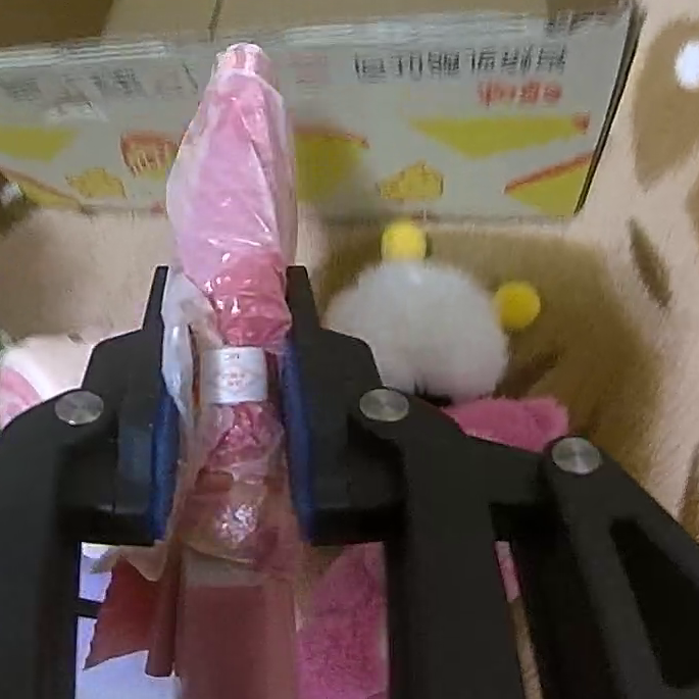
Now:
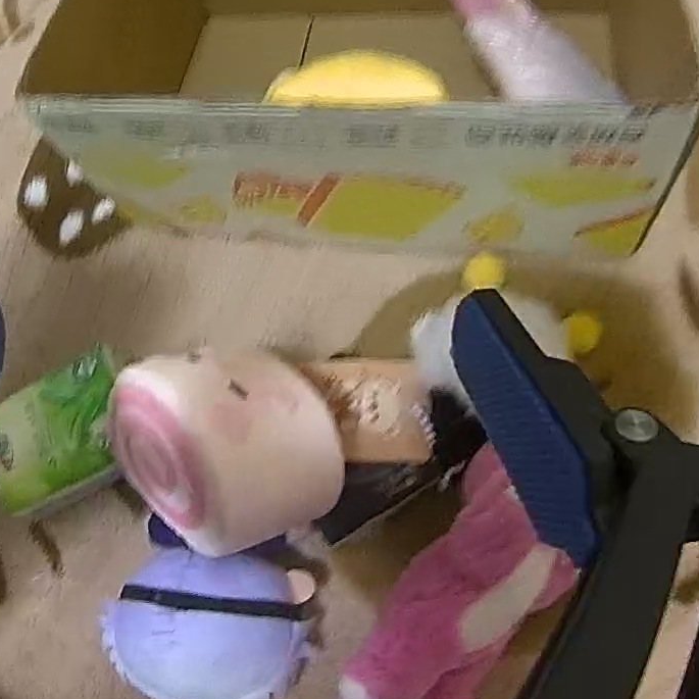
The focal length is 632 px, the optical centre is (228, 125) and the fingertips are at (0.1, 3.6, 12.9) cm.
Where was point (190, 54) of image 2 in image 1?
[99, 27]
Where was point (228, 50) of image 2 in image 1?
[135, 19]
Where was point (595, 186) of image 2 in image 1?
[518, 127]
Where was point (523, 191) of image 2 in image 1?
[436, 137]
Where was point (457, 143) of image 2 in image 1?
[348, 78]
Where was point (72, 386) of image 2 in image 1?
out of view
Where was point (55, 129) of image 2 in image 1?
out of view
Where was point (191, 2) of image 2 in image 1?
out of view
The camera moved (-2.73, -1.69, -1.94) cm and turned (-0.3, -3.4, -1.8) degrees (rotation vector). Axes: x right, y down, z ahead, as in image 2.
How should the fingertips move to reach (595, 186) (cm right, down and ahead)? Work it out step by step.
In image 1: (518, 127)
Lens distortion: too large to triangulate
Depth ~ 18.4 cm
Right of the camera ~ 12.2 cm
Down from the camera ~ 2.0 cm
Offset = (right, down, depth) - fingertips = (12.2, 2.0, 18.4) - (0.1, 3.6, 12.9) = (12.1, -1.6, 5.5) cm
If I closed now, would that point be between the fingertips? no
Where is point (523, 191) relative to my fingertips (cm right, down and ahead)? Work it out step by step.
In image 1: (436, 137)
Lens distortion: too large to triangulate
Depth ~ 19.7 cm
Right of the camera ~ 10.0 cm
Down from the camera ~ 2.2 cm
Offset = (right, down, depth) - fingertips = (10.0, 2.2, 19.7) - (0.1, 3.6, 12.9) = (9.9, -1.4, 6.8) cm
If I closed now, would that point be between the fingertips? no
